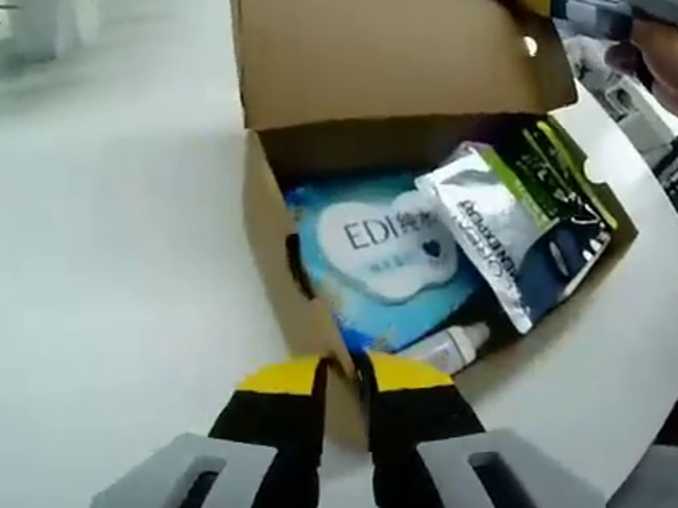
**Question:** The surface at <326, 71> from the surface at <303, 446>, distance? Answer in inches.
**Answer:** 7.0 inches

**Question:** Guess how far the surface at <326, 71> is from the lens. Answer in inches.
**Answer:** 6.7 inches

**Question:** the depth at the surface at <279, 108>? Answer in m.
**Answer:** 0.162 meters

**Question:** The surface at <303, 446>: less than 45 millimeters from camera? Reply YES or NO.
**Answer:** NO

